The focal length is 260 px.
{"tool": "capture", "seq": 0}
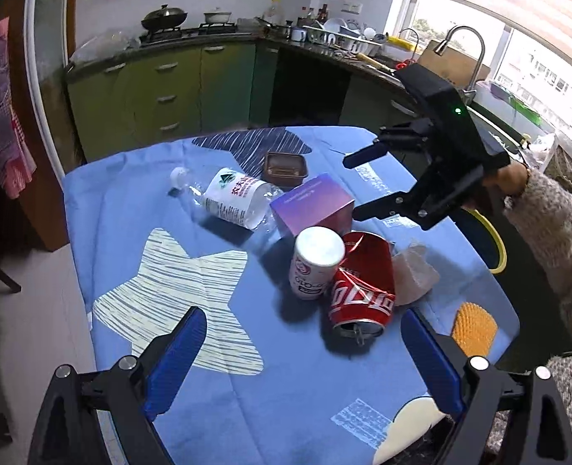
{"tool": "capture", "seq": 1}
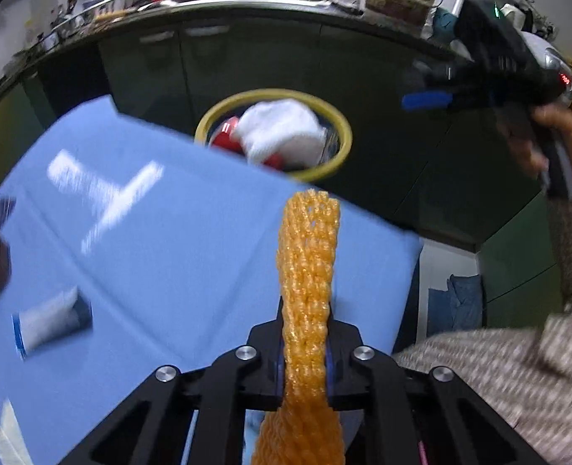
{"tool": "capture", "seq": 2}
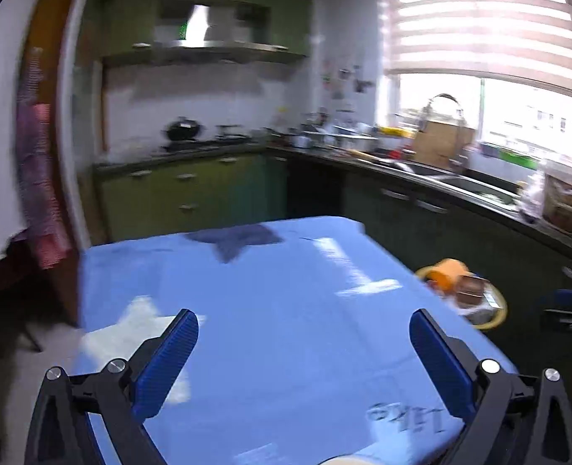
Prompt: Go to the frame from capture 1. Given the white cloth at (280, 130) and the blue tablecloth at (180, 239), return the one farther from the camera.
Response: white cloth

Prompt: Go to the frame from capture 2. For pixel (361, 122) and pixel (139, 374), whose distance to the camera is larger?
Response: pixel (361, 122)

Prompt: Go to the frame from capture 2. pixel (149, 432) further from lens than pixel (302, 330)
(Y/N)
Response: N.

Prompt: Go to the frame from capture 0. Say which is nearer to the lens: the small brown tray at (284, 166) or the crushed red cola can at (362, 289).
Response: crushed red cola can

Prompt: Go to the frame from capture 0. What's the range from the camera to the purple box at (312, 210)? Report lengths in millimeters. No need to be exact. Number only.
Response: 268

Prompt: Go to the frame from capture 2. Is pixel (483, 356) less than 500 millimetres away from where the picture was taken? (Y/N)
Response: Y.

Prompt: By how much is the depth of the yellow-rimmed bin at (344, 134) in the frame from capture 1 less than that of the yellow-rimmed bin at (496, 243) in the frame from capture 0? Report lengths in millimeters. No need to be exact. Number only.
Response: 140

